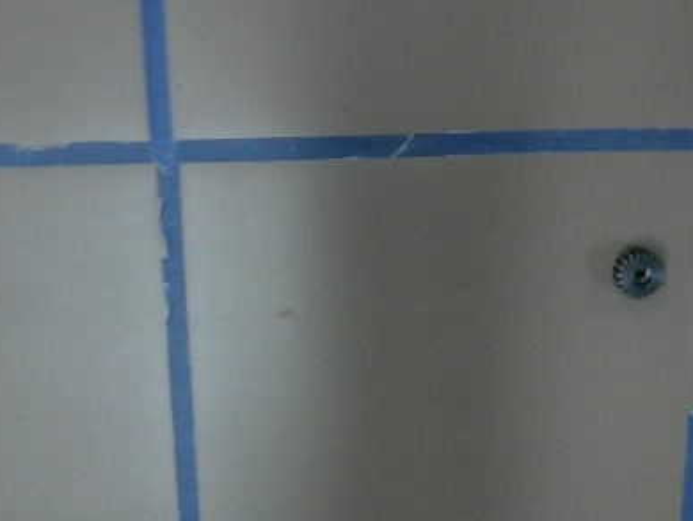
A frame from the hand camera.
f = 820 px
- range to the spot at 57,447: 396 millimetres
- the spot at 358,287 depth value: 372 millimetres
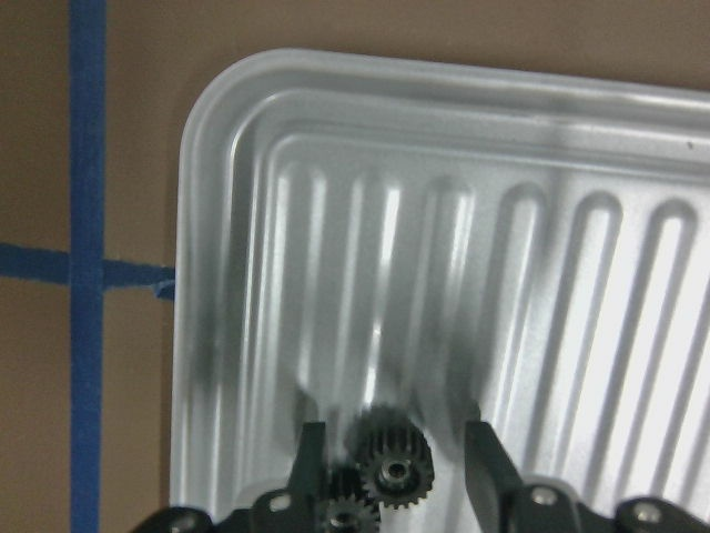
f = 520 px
- range to the spot at 316,413: 157 millimetres
- the spot at 417,69 depth value: 126 millimetres
